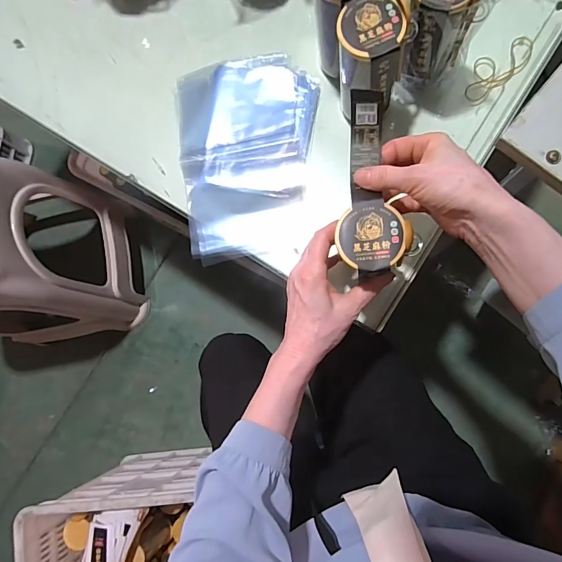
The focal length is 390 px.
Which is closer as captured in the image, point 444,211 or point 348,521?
point 444,211

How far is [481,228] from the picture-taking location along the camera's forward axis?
32.4 centimetres

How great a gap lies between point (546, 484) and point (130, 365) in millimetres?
1131

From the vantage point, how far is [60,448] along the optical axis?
1.157 meters

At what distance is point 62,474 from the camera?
1.140m

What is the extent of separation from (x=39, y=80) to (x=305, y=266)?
0.495 m

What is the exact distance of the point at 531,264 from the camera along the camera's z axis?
0.309 m

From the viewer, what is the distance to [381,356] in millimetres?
560

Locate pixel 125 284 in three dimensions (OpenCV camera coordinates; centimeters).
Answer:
(-41.0, 1.2, 107.3)

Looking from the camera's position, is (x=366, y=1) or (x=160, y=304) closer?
(x=366, y=1)

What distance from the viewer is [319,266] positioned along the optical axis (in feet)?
1.276

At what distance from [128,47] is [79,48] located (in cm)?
7.1

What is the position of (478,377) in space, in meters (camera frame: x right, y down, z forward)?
(0.531, 0.261, 0.987)

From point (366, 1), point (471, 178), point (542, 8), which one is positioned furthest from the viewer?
point (542, 8)

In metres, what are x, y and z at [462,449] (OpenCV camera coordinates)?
(0.260, 0.242, 0.522)

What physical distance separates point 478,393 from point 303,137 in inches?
33.06

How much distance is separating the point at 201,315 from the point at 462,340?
0.736m

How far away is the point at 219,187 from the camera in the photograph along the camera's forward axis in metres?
0.528

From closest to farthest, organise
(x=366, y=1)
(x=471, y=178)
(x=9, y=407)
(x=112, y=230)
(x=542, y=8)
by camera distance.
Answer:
(x=471, y=178) → (x=366, y=1) → (x=542, y=8) → (x=112, y=230) → (x=9, y=407)

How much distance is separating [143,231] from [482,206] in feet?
3.368

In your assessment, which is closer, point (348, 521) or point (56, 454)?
point (348, 521)

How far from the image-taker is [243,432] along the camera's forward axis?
0.373 metres

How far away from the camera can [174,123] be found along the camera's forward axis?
0.551 metres
